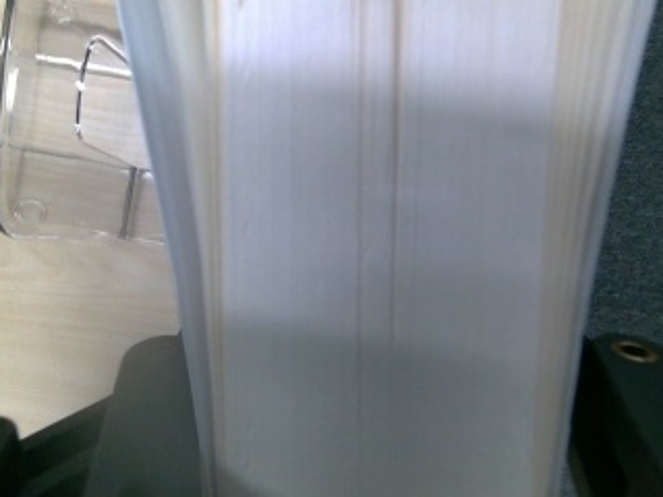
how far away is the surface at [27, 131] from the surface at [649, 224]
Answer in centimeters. approx. 121.8 centimeters
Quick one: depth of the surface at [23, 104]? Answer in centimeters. approx. 27.8 centimeters
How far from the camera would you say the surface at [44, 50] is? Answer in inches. approx. 10.9 inches
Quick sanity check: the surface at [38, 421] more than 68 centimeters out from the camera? no
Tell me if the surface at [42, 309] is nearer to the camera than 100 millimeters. no
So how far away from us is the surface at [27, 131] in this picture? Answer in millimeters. approx. 279 millimeters
